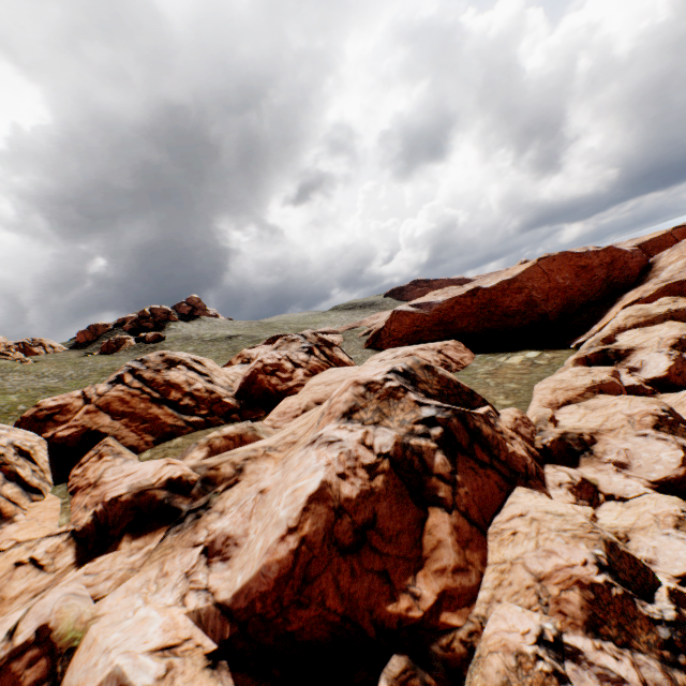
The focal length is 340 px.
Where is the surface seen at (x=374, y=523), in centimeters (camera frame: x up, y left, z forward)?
(-559, -98, 1061)

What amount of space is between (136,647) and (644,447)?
2041 cm

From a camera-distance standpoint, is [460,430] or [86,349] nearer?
[460,430]

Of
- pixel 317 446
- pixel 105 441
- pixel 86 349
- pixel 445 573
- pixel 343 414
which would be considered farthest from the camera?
pixel 86 349

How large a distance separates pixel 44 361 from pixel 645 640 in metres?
81.0

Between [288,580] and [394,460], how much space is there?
5130mm

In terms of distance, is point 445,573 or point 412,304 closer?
point 445,573

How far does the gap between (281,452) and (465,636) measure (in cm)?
1114

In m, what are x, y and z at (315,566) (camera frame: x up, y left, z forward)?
(-5.92, 0.72, 9.09)

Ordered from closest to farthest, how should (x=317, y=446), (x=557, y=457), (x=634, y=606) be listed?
(x=634, y=606)
(x=317, y=446)
(x=557, y=457)

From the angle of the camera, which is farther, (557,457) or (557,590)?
(557,457)

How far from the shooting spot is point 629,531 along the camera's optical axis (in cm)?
1229

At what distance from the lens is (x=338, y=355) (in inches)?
1592

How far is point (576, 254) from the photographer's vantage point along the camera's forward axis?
45.9m

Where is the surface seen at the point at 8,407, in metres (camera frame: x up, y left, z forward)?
(-7.38, 38.12, 39.03)

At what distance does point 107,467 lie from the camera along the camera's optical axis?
2252 cm

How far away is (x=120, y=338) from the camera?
232 feet

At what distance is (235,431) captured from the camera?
23.5m

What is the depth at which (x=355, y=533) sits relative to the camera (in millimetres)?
10141

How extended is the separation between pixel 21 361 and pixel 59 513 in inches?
2248

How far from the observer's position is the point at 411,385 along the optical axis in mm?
17078

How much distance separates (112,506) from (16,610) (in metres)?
4.28

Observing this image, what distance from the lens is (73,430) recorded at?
26203 millimetres
